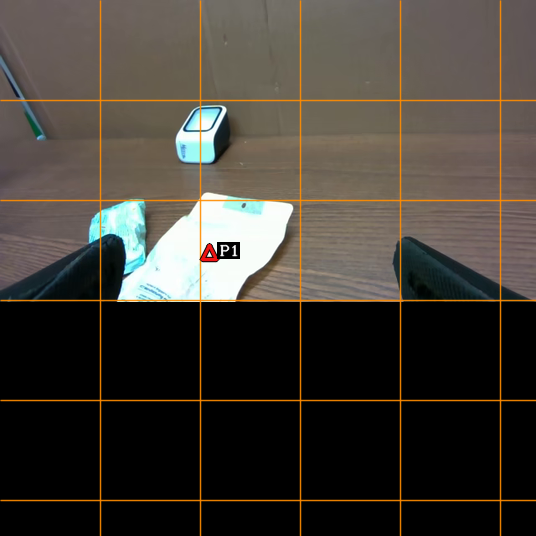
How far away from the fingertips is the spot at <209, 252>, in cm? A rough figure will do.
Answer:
24 centimetres
